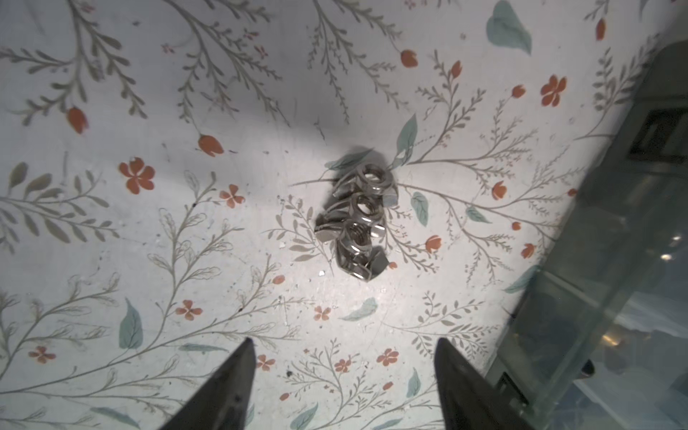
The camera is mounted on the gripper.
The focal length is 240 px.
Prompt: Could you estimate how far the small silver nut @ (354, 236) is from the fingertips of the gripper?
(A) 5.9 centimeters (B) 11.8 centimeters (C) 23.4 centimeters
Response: (A)

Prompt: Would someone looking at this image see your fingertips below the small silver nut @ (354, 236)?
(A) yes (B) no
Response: (A)

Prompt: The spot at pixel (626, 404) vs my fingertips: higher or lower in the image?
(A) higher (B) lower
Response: (B)

